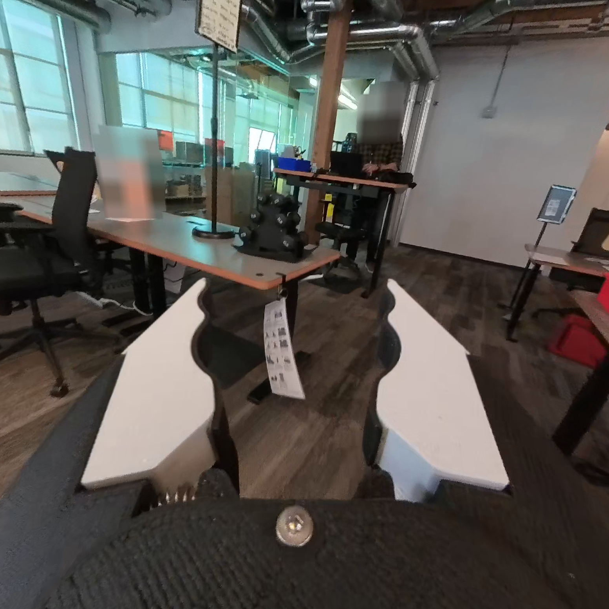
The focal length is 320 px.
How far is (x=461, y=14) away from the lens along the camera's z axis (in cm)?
351.5

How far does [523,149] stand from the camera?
4.55 metres

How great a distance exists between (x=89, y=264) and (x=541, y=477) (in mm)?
1830

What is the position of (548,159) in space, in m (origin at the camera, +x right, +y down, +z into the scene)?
(3.352, -1.994, 4.460)

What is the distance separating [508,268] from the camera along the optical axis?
16.567 feet

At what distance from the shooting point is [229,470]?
3.905 ft

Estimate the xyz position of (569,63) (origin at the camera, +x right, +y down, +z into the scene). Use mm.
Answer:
(3336, -3045, 4101)

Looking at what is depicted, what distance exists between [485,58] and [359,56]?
171.3cm

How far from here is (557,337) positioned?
8.175 feet

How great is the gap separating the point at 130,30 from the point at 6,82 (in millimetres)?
1972

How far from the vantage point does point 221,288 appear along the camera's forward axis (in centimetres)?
293.4

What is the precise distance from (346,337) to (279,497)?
135.0 cm

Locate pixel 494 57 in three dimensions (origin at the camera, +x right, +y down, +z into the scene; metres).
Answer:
(2.586, -3.363, 4.406)

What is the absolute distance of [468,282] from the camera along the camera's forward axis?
13.460 feet

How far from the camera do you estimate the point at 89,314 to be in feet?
7.22

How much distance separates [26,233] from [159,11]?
191.88 inches

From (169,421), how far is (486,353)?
274.0cm

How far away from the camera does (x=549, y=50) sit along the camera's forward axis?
4.14m
